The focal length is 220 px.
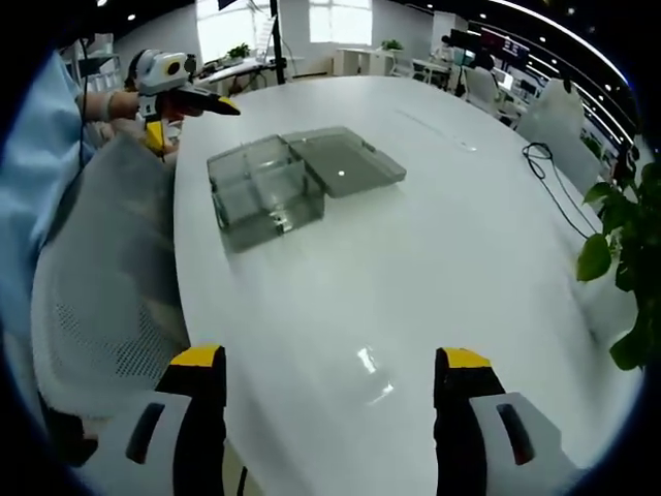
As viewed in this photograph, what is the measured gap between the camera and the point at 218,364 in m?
0.084

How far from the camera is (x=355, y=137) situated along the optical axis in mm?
315

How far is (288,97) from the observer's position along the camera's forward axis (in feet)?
1.808

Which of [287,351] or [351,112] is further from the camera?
[351,112]

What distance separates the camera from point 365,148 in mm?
301

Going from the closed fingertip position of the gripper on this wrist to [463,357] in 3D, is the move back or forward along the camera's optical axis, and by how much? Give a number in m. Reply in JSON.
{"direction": "back", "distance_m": 0.042}

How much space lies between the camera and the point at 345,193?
0.750 feet

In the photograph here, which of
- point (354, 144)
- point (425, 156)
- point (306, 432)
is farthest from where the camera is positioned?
point (425, 156)

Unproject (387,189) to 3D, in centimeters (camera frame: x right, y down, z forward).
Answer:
(7.8, -8.8, 28.6)

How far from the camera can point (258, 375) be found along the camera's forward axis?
6.20 inches

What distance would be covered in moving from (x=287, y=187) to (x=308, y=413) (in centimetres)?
23.9

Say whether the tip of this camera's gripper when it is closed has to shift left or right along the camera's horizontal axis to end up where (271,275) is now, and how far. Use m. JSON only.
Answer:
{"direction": "left", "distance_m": 0.064}

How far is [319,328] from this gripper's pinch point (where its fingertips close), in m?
0.060

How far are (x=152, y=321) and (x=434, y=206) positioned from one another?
0.376 m

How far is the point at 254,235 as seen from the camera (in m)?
0.214

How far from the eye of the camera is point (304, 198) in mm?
209

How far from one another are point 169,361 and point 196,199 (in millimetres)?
230

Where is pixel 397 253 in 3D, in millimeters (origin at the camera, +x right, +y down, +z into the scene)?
(70, 0, 227)

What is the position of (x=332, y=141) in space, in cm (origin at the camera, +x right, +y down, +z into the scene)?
(0.1, -17.7, 31.4)

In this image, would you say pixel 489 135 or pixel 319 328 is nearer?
pixel 319 328

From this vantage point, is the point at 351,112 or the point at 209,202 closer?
the point at 209,202

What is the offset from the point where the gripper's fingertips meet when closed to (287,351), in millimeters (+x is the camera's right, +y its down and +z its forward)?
(-41, 22, 45)

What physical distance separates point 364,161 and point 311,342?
237mm

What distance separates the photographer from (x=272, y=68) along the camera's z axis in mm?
721

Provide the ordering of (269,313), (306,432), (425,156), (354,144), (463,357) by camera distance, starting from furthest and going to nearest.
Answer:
(425,156)
(354,144)
(269,313)
(306,432)
(463,357)

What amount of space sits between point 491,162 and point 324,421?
21.54 inches

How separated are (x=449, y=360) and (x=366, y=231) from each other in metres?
0.177
